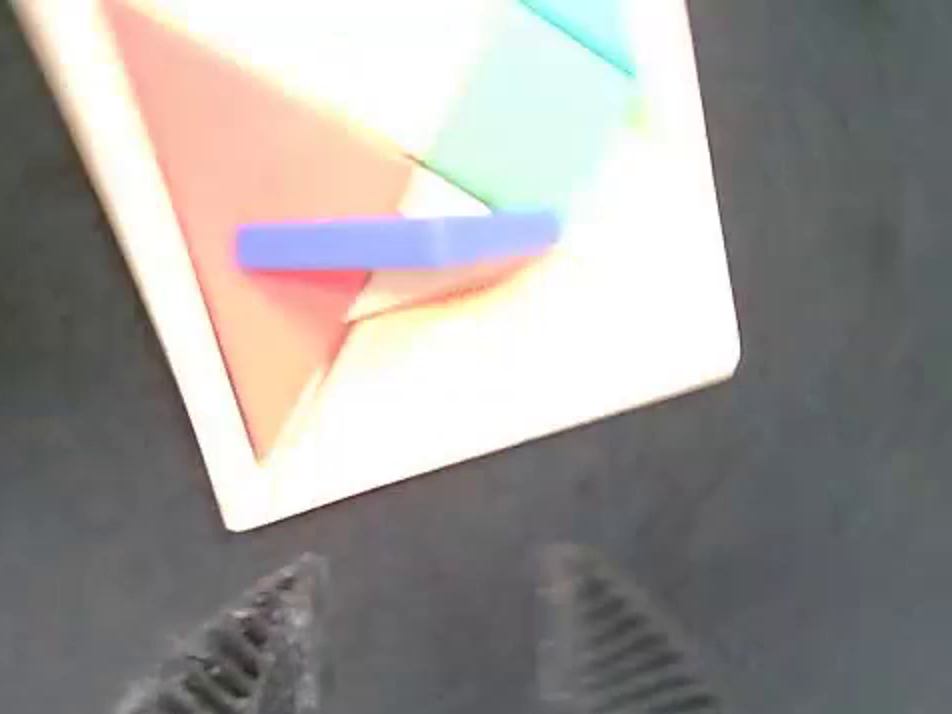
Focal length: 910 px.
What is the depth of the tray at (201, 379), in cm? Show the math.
True span ≈ 12.5 cm
Edge pixels: (128, 266), (698, 86)
Span in pixels = √((698 − 128)² + (266 − 86)²) = 598 px
Depth = focal length × true span ÷ span in pixels = 910 × 12.5 ÷ 598 = 19.0 cm
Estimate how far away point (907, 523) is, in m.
0.239
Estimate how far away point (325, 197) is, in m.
0.183
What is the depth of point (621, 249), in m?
0.201
